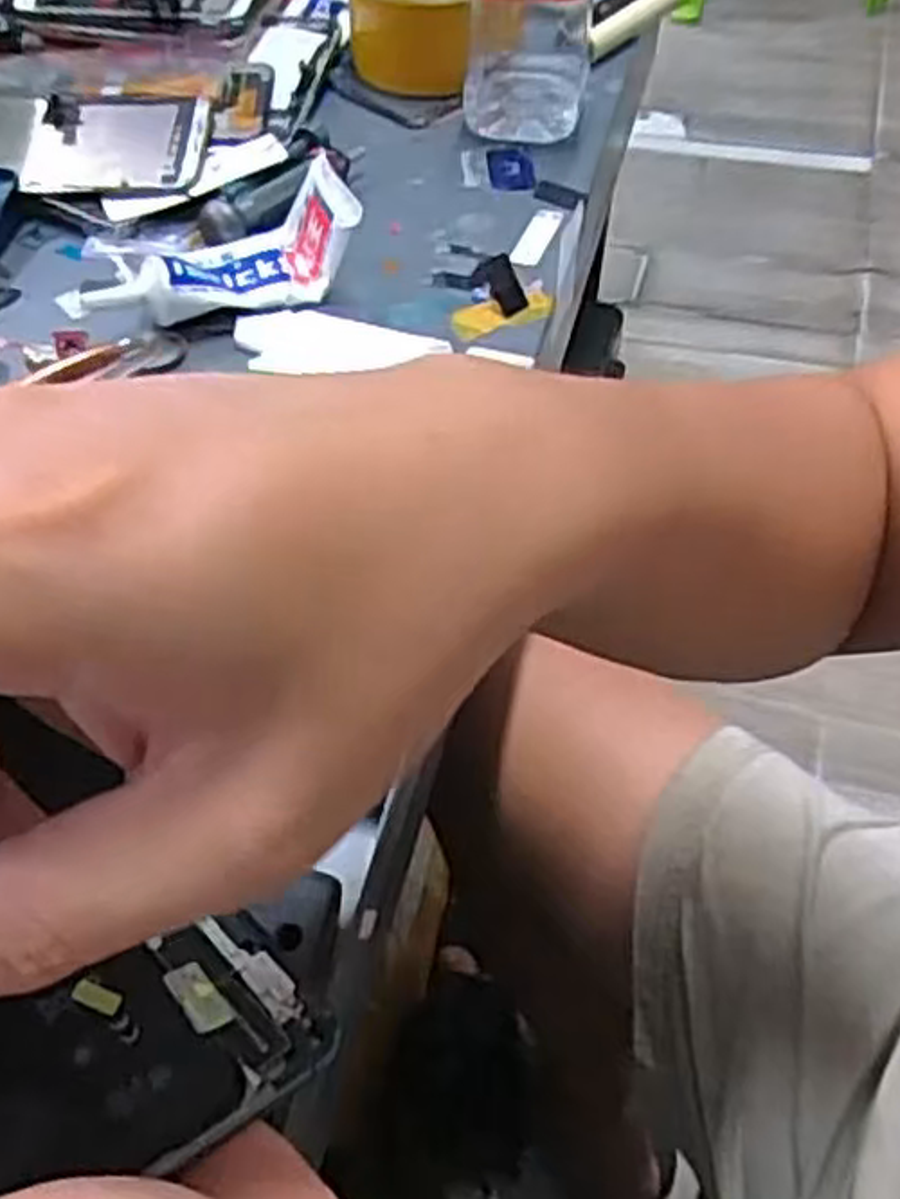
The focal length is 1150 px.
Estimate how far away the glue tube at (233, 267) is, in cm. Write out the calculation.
Edge pixels: (72, 319), (349, 187)
Real size ≈ 13.1 cm
Size in pixels = √((349 - 72)² + (319 - 187)²) = 307 px
Depth = focal length × real size / size in pixels = 1150 × 13.1 / 307 = 49.1 cm
